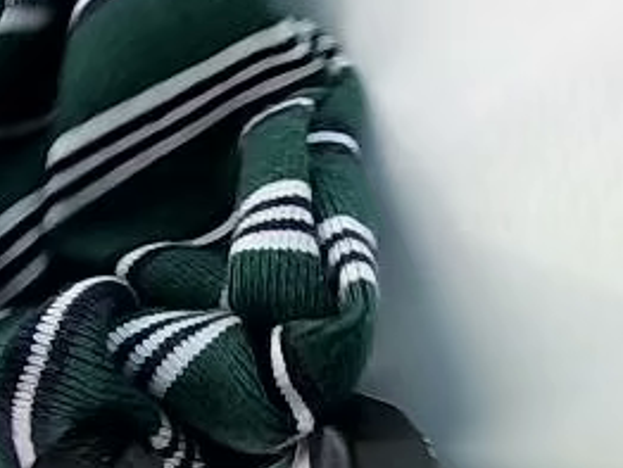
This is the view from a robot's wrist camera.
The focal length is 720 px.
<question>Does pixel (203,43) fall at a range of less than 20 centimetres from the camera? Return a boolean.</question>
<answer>true</answer>
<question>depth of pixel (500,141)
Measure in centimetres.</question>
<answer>9 centimetres</answer>
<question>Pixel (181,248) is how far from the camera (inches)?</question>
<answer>4 inches</answer>
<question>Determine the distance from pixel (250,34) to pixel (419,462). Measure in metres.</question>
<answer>0.07 metres</answer>
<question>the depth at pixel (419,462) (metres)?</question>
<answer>0.07 metres</answer>
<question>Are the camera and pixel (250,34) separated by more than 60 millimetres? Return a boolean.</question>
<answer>true</answer>
